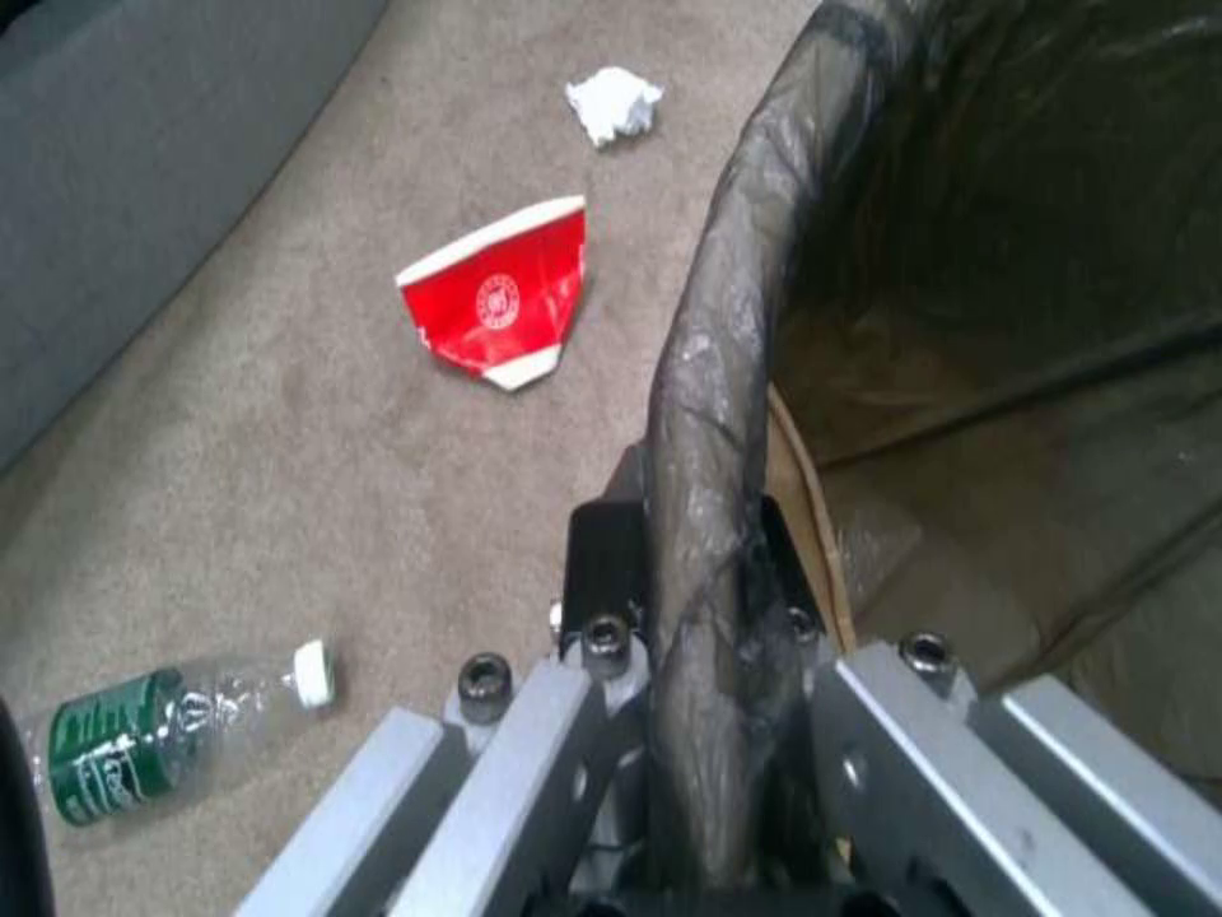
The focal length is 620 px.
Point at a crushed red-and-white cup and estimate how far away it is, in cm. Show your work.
Position in the image: (490, 301)
Edges: (422, 343), (583, 269)
Span in pixels = √((583 − 422)² + (343 − 269)²) = 177 px
Actual span ≈ 14.6 cm
Depth = focal length × actual span / span in pixels = 620 × 14.6 / 177 = 51.1 cm
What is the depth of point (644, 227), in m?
0.62
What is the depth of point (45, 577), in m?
0.46
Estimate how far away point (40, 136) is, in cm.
42.7
